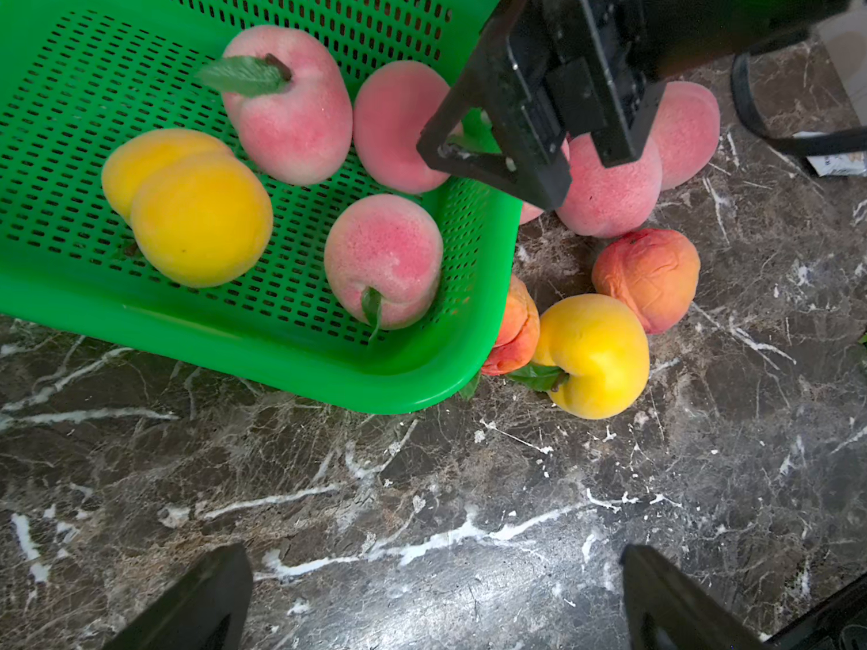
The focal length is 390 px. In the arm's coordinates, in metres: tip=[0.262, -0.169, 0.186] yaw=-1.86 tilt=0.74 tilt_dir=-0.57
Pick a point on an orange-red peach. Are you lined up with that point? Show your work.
Orange-red peach: at (512, 328)
Spot straight below the gripper: (369, 486)
Offset right in the picture ≈ 0.081 m
Offset up in the picture ≈ 0.092 m
Picture right, in the arm's axes = (cos(yaw), sin(yaw)) = (cos(-1.86), sin(-1.86)) = (-0.285, -0.958)
Picture up, in the arm's axes = (-sin(yaw), cos(yaw)) = (0.958, -0.285)
Move = offset right × picture right + offset up × picture up = 0.081 × (-0.285, -0.958) + 0.092 × (0.958, -0.285) = (0.065, -0.104) m
New position = tip + move = (0.262, -0.169) + (0.065, -0.104) = (0.327, -0.273) m
Distance to move = √(0.065² + (-0.104)²) = 0.123 m
Lined up (within 0.02 m)? 0.123 ≥ 0.02, so no
